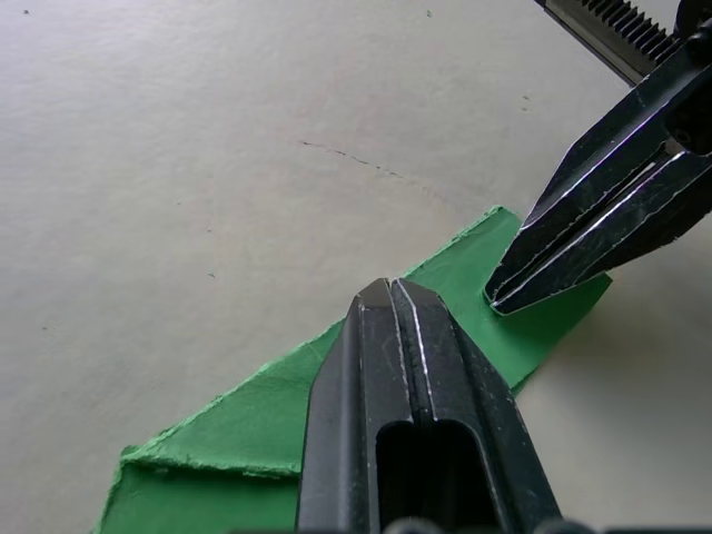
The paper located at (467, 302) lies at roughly 0.111m from the camera.
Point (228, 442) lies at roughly 0.081m from the camera.
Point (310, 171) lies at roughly 0.124m from the camera.
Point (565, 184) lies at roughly 0.106m from the camera.
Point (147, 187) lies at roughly 0.108m from the camera.
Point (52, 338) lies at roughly 0.084m from the camera.
